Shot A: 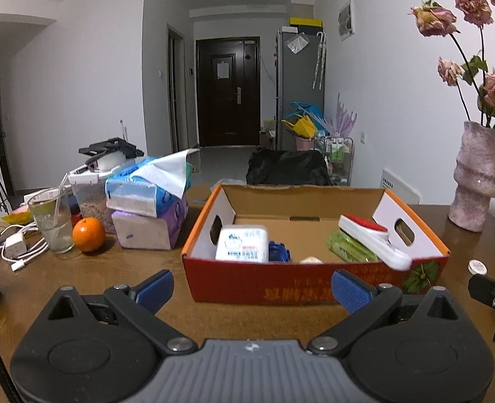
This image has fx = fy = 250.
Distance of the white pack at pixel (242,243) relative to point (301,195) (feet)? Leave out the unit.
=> 0.6
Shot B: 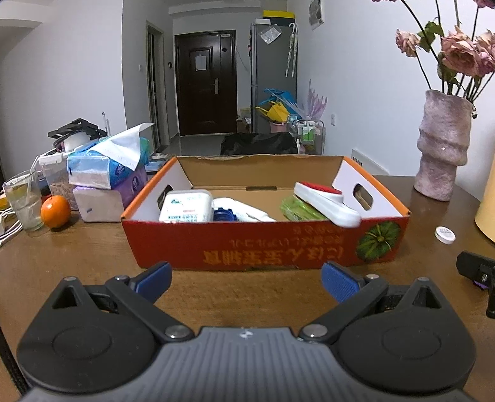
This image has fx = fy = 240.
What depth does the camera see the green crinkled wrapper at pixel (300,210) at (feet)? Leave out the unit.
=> 1.1
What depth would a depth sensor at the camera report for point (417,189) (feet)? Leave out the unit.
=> 1.5
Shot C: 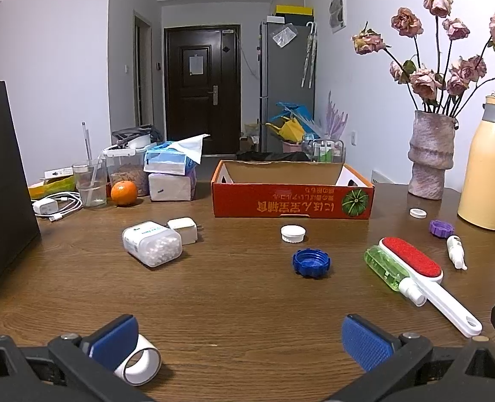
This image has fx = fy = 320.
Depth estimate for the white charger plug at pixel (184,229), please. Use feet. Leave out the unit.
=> 1.7
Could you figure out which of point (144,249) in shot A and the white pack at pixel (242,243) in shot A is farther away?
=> point (144,249) in shot A
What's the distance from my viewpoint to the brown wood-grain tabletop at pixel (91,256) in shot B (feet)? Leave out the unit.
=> 0.9
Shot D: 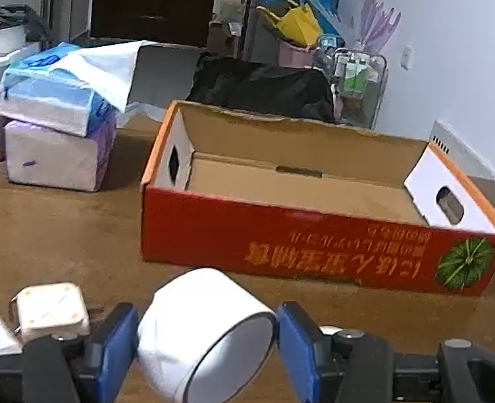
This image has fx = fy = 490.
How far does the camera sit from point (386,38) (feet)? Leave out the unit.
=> 6.9
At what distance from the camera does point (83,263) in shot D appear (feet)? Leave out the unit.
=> 1.3
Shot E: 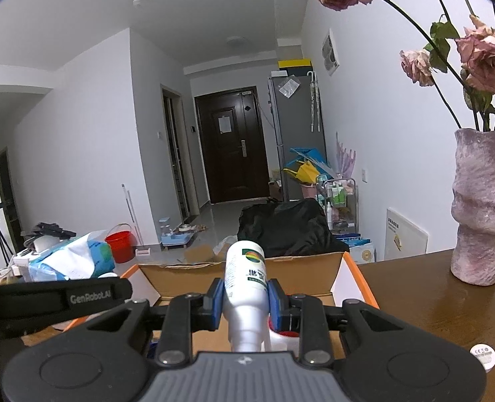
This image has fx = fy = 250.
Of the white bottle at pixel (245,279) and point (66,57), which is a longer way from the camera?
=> point (66,57)
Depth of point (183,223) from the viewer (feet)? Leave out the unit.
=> 11.2
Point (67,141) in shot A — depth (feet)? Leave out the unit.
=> 7.9
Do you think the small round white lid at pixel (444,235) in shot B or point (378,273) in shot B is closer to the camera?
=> point (378,273) in shot B
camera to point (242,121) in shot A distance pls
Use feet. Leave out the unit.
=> 14.7
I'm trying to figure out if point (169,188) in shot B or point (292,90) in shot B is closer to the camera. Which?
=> point (169,188) in shot B
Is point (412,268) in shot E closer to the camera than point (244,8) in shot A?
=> yep
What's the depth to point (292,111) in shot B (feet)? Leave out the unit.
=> 7.5
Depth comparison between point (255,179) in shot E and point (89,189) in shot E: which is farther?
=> point (255,179) in shot E
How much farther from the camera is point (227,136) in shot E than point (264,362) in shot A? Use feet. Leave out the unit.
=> 14.6
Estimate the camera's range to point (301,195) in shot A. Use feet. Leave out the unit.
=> 1.5
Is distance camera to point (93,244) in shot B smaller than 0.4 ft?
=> nope
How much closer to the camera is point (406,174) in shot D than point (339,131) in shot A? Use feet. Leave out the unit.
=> 5.1
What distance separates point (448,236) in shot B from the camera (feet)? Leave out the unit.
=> 0.9
